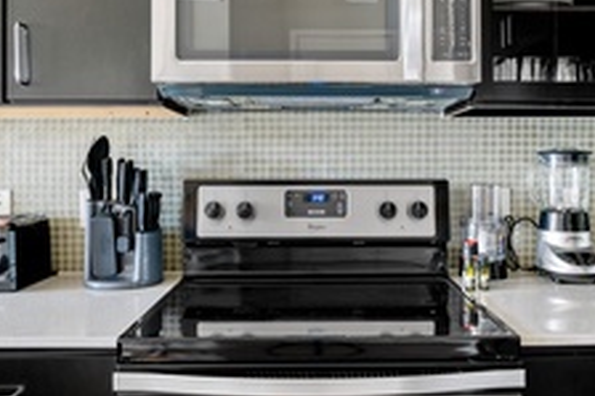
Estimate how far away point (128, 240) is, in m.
1.631
